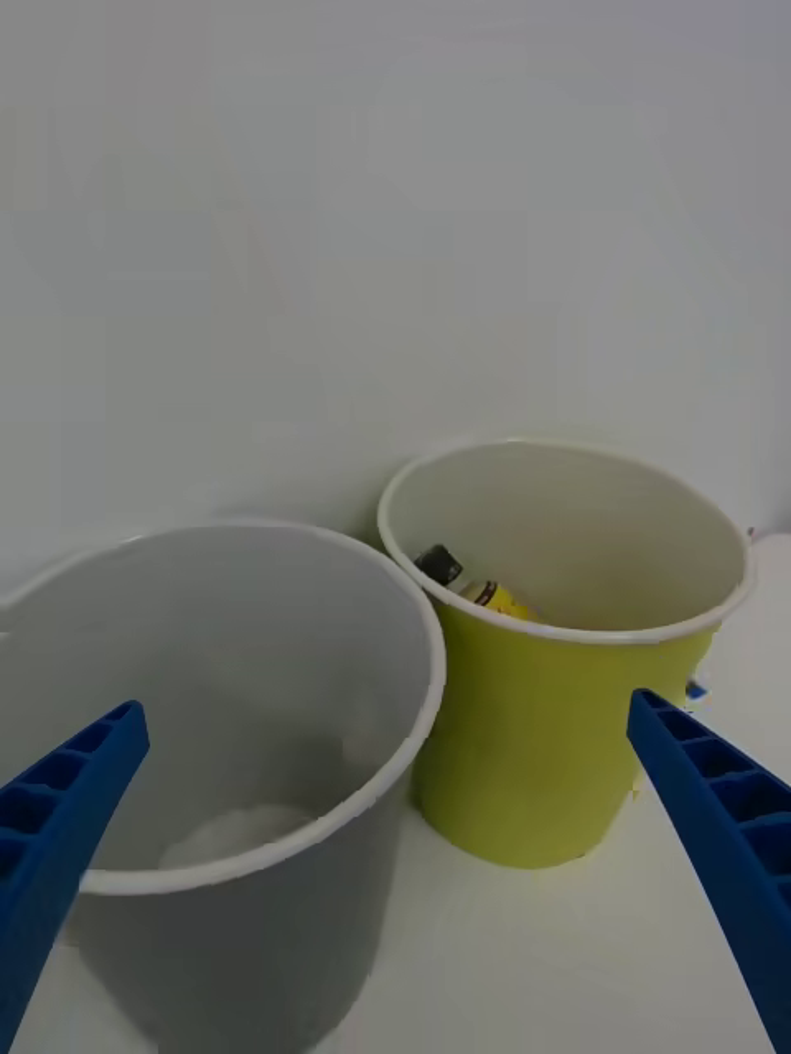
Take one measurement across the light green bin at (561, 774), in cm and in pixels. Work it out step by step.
True span ≈ 26.8 cm
Opposite edges: (550, 445), (604, 836)
Apparent span = √((604 − 550)² + (836 − 445)²) = 395 px
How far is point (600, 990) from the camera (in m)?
0.370
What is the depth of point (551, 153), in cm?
38.7
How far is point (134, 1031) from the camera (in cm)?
34.9
